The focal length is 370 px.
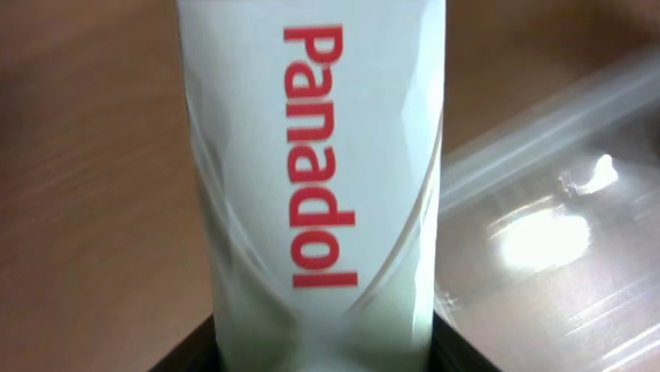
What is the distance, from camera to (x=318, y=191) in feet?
0.225

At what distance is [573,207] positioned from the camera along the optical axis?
30.1cm

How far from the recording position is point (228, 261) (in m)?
0.070

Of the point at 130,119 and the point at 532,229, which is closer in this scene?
the point at 130,119

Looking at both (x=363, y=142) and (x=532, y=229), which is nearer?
(x=363, y=142)

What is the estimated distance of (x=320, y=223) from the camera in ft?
0.227

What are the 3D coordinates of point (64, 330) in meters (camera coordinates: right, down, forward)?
(-0.194, 0.106, 0.268)

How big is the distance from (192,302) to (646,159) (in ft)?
1.244

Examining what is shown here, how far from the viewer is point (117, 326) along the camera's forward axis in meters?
0.272

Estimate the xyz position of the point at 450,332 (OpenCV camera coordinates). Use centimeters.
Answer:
(2.4, 2.9, 7.4)

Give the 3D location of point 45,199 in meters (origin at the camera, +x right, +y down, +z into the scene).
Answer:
(-0.202, 0.009, 0.260)

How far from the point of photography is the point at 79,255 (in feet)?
0.870

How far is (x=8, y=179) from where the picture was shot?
25.6cm

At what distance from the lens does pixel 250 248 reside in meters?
0.069

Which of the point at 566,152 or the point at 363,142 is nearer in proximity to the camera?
the point at 363,142

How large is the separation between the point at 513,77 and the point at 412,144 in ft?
0.861

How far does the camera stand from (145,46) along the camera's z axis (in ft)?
0.848

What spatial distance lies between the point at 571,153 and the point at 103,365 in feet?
1.298

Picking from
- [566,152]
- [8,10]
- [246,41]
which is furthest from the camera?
[566,152]

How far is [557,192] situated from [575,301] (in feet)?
0.309

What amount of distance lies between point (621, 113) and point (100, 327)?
0.436 metres

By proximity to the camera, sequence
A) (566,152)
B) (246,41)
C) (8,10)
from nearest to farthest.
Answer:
(246,41)
(8,10)
(566,152)

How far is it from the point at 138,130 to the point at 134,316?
0.448ft
